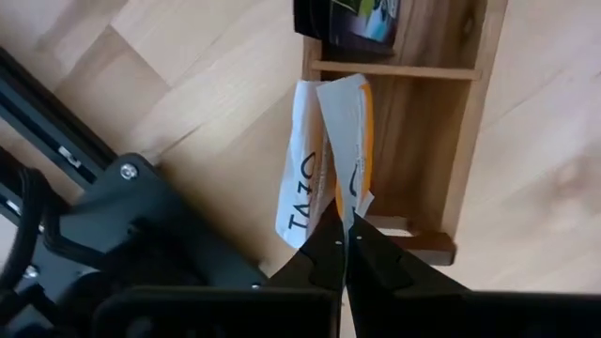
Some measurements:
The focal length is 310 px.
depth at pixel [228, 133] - 19 cm.
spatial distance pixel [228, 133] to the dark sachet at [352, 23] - 11 cm.
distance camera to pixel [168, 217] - 18 cm.
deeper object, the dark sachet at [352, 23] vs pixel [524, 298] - The dark sachet at [352, 23].
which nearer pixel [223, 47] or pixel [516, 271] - Pixel [223, 47].
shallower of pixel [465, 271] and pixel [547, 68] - Pixel [547, 68].
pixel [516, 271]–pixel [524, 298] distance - 22 cm.
